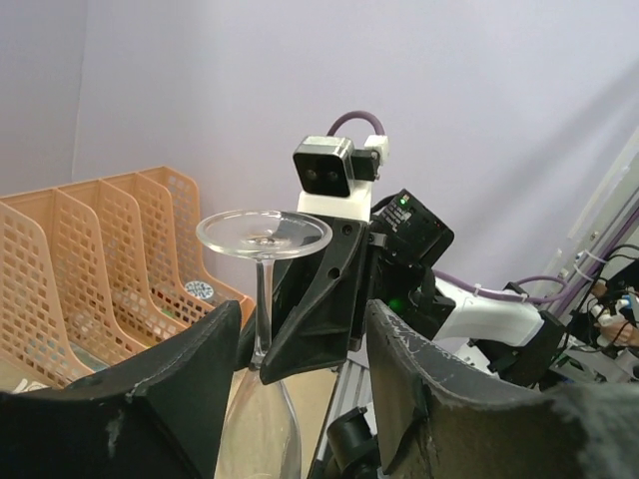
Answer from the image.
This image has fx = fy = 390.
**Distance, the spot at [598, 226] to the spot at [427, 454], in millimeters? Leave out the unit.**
765

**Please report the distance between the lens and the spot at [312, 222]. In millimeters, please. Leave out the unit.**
220

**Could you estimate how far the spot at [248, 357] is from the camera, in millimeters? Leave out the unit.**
227

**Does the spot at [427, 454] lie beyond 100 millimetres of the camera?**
No

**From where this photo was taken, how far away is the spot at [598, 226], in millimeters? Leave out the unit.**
672

